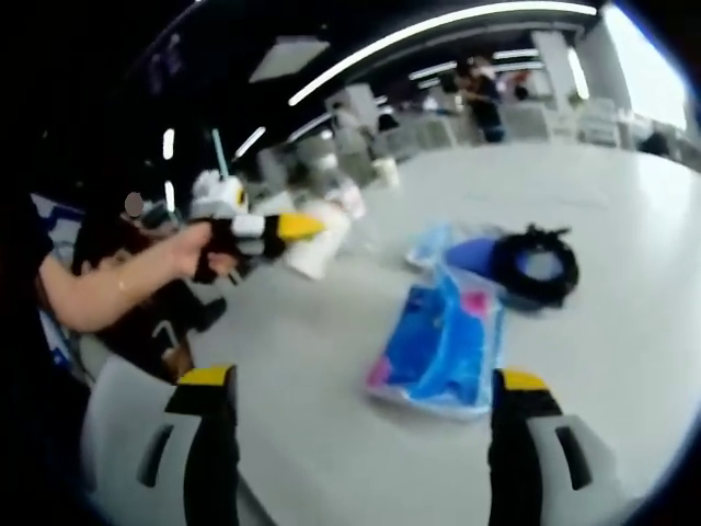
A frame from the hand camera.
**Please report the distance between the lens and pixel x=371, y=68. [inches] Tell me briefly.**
The estimated depth of pixel x=371, y=68 from the camera is 132.0 in.

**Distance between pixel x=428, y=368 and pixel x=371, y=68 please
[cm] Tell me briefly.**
Taking depth into account, pixel x=428, y=368 and pixel x=371, y=68 are 510.1 cm apart.

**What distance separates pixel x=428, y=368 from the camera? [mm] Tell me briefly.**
Along the camera's viewing axis, pixel x=428, y=368 is 158 mm out.

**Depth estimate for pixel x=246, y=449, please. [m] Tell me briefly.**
The camera sees pixel x=246, y=449 at a depth of 0.165 m.

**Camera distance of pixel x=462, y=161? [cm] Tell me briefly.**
Pixel x=462, y=161 lies at roughly 68.2 cm from the camera.

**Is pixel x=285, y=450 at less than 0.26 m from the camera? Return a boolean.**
true

